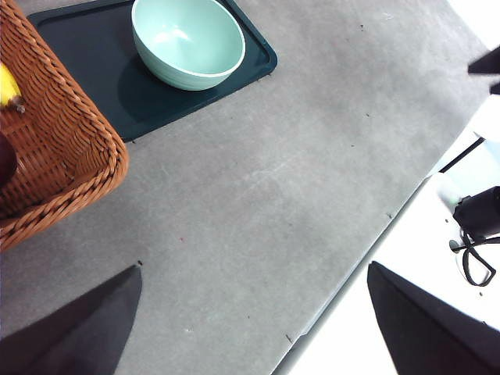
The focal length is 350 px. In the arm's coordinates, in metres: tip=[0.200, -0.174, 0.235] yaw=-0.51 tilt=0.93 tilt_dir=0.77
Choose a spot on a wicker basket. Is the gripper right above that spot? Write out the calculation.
Wicker basket: at (72, 154)
Spot straight below the gripper: (164, 343)
Gap right in the picture: about -0.101 m
Gap up in the picture: about 0.142 m
Picture right, in the arm's axes = (cos(yaw), sin(yaw)) = (cos(-0.51), sin(-0.51)) = (0.873, -0.488)
Picture up, in the arm's axes = (-sin(yaw), cos(yaw)) = (0.488, 0.873)
Move = gap right * picture right + gap up * picture up = -0.101 * (0.873, -0.488) + 0.142 * (0.488, 0.873) = (-0.019, 0.173) m
New position = tip + move = (0.200, -0.174) + (-0.019, 0.173) = (0.181, -0.001) m
Length of the move = sqrt((-0.019)^2 + 0.173^2) = 0.174 m
Lined up (within 0.02 m)? 0.174 >= 0.02, so no
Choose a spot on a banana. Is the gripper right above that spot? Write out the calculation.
Banana: at (11, 99)
Spot straight below the gripper: (164, 343)
Gap right in the picture: about -0.149 m
Gap up in the picture: about 0.165 m
Picture right, in the arm's axes = (cos(yaw), sin(yaw)) = (cos(-0.51), sin(-0.51)) = (0.873, -0.488)
Picture up, in the arm's axes = (-sin(yaw), cos(yaw)) = (0.488, 0.873)
Move = gap right * picture right + gap up * picture up = -0.149 * (0.873, -0.488) + 0.165 * (0.488, 0.873) = (-0.050, 0.217) m
New position = tip + move = (0.200, -0.174) + (-0.050, 0.217) = (0.150, 0.043) m
Length of the move = sqrt((-0.050)^2 + 0.217^2) = 0.223 m
Lined up (within 0.02 m)? 0.223 >= 0.02, so no
